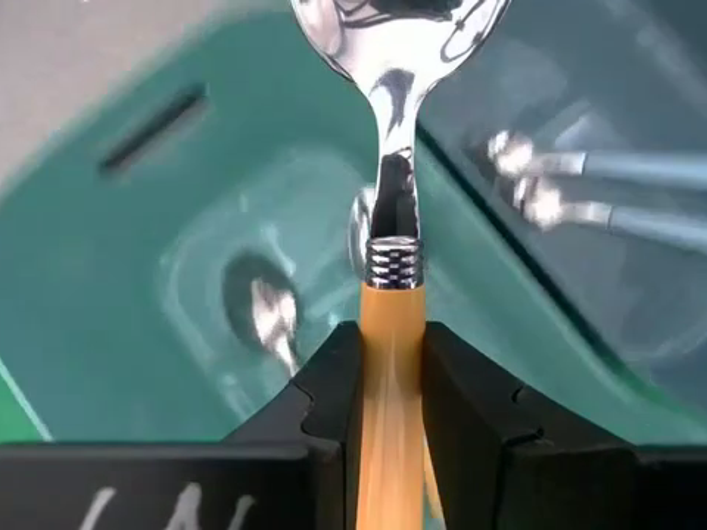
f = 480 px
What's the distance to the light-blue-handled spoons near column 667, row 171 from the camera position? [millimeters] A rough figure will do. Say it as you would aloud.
Two hundred seventy-four millimetres.
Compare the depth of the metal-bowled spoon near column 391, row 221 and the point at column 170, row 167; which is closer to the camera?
The metal-bowled spoon near column 391, row 221.
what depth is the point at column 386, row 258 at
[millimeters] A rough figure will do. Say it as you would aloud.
Ninety-four millimetres.
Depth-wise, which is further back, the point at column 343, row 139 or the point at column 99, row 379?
The point at column 343, row 139.
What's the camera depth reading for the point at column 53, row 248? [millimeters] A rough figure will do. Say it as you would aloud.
One hundred ninety-nine millimetres.
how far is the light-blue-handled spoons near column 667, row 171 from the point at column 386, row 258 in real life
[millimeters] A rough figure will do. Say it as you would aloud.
Two hundred fifty-five millimetres.
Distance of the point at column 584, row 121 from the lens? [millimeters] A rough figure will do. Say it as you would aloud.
Two hundred eighty-one millimetres.
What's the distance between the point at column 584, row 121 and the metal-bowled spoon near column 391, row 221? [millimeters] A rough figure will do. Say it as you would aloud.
Two hundred forty millimetres.
